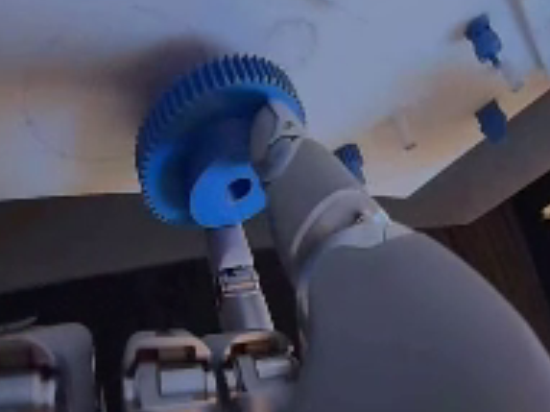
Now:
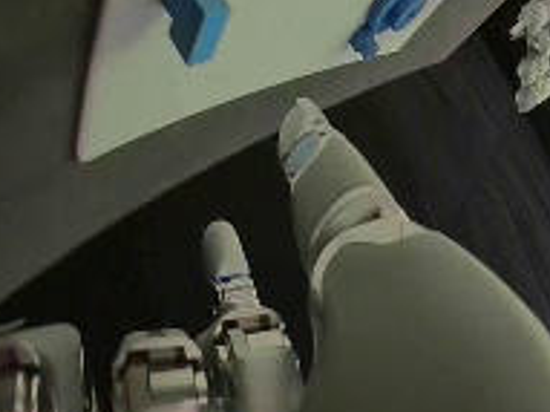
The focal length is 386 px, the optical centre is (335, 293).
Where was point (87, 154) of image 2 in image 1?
out of view
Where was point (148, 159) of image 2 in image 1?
out of view
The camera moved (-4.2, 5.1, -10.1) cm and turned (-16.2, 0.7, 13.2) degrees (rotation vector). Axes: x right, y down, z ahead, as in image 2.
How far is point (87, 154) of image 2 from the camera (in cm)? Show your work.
Match in image 1: out of view, so can't triangulate
Depth by eye ≈ 17.0 cm
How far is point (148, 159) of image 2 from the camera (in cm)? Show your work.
Match in image 1: out of view, so can't triangulate
Depth by eye ≈ 23.7 cm
